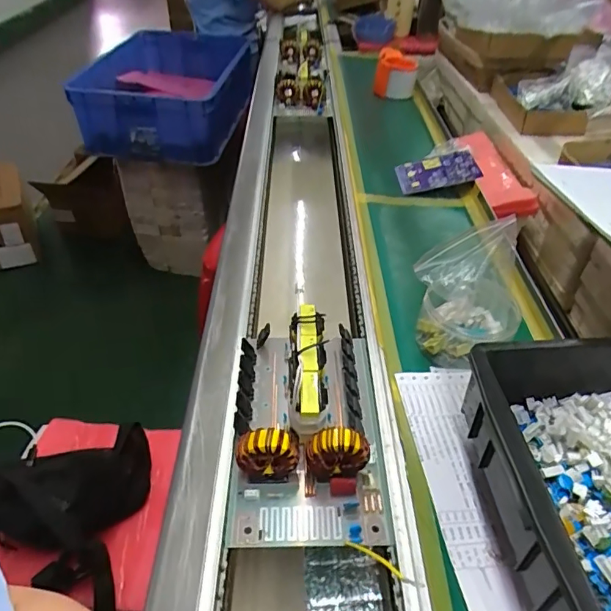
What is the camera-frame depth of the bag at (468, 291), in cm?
49.8
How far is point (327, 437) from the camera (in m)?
0.42
